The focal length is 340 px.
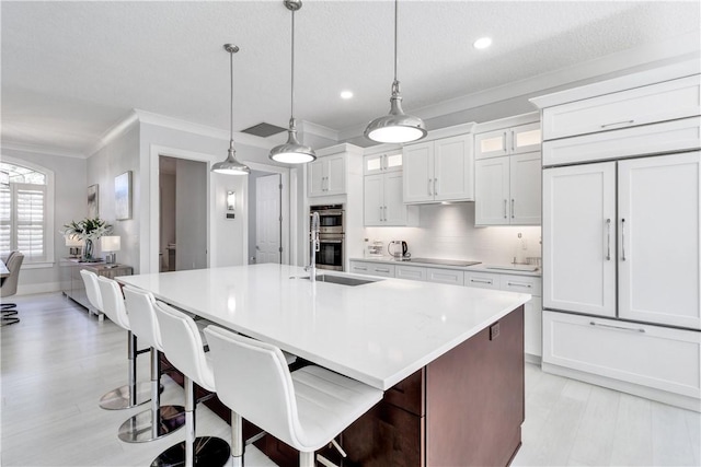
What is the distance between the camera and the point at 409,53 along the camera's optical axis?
294cm

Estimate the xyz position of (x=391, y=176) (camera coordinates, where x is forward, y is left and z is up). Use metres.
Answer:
(4.45, -0.54, 0.75)

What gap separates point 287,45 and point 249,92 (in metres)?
1.14

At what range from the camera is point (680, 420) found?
2.23 meters

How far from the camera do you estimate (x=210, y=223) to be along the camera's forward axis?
5.05 m

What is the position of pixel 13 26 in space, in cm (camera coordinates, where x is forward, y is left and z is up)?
(254, 255, 157)

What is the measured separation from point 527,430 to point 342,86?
3443mm

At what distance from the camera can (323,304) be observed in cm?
174

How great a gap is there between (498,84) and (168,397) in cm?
426

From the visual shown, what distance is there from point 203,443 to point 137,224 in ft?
11.4

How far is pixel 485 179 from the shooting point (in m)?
3.59

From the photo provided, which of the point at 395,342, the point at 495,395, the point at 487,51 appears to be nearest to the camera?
the point at 395,342

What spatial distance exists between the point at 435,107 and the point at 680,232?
2.76m

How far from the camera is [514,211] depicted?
11.1 feet

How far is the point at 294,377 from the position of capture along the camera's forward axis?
52.4 inches

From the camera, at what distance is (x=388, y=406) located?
4.10 feet

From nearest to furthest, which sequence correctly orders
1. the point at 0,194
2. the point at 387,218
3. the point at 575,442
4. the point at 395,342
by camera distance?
1. the point at 395,342
2. the point at 575,442
3. the point at 387,218
4. the point at 0,194

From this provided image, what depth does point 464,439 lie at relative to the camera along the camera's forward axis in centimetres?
139

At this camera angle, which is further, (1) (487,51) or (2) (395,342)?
(1) (487,51)

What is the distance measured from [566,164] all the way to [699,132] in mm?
777

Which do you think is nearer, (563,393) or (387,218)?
(563,393)

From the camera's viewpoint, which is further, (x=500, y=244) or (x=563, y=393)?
(x=500, y=244)

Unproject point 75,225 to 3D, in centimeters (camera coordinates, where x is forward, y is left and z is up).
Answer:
(540, 443, 12)
